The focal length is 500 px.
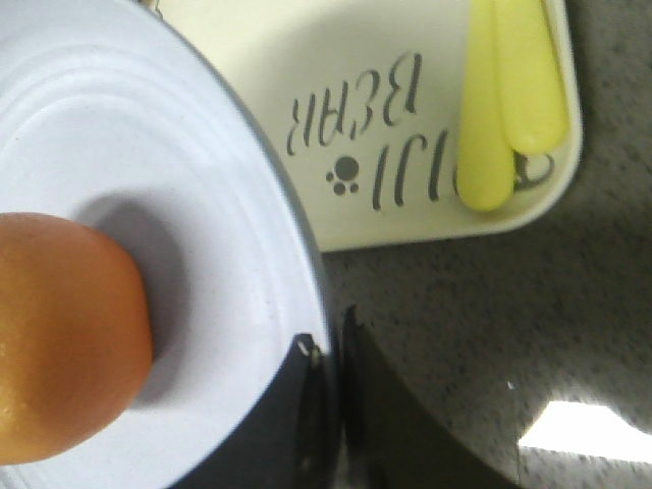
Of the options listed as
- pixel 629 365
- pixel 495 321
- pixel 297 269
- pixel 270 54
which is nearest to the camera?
pixel 297 269

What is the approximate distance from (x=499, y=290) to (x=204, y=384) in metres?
0.12

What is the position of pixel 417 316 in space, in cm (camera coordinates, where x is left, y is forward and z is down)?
(-4.2, 22.4, 3.7)

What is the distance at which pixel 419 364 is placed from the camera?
0.726 feet

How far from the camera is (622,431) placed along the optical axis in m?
0.17

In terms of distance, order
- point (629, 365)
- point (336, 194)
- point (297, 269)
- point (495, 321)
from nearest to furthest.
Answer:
point (297, 269)
point (629, 365)
point (495, 321)
point (336, 194)

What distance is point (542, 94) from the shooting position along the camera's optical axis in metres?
0.19

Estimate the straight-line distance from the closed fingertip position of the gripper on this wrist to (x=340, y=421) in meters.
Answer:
0.02

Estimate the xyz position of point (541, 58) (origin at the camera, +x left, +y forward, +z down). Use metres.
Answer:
(-0.082, 0.189, -0.065)

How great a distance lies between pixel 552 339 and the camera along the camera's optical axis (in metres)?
0.19

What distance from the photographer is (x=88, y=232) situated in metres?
0.16

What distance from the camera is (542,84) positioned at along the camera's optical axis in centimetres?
18.8

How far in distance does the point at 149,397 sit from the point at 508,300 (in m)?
0.14

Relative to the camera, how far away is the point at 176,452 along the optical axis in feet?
0.53

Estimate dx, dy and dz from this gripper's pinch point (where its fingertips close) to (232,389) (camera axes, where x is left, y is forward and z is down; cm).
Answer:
(3.0, 3.3, 1.5)

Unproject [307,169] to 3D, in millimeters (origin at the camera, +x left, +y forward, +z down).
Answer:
(8, 265, -33)

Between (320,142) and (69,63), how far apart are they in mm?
127

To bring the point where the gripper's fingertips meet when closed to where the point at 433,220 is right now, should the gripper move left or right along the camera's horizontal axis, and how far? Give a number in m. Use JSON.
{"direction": "right", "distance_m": 0.044}

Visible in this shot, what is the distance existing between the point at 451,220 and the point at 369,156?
5.6cm

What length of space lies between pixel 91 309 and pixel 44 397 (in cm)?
2.5

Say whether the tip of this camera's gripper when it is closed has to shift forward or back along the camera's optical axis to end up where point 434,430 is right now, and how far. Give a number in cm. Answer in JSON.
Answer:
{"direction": "back", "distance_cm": 4.1}

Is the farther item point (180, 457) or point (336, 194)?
point (336, 194)

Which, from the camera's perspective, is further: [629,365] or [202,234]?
[629,365]

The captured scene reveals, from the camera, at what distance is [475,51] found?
0.21 m

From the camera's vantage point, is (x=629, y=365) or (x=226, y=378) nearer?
(x=226, y=378)

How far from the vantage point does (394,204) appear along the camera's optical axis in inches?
9.08

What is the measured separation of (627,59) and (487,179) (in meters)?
0.06
